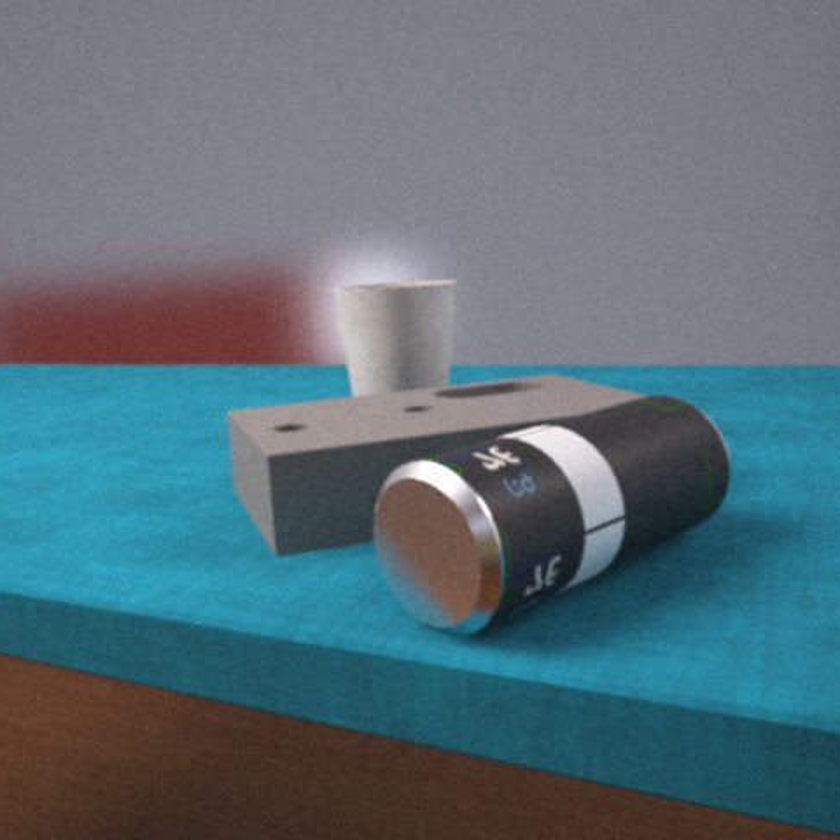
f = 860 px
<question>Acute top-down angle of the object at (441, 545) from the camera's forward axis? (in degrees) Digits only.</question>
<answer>47</answer>
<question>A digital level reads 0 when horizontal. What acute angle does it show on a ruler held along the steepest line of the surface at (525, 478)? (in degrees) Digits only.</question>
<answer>42</answer>
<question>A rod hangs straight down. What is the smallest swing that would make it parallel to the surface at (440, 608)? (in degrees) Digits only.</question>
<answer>0</answer>
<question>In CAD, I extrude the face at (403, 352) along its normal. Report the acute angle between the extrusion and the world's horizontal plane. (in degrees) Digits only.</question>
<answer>6</answer>
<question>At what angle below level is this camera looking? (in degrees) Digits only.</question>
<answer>11</answer>
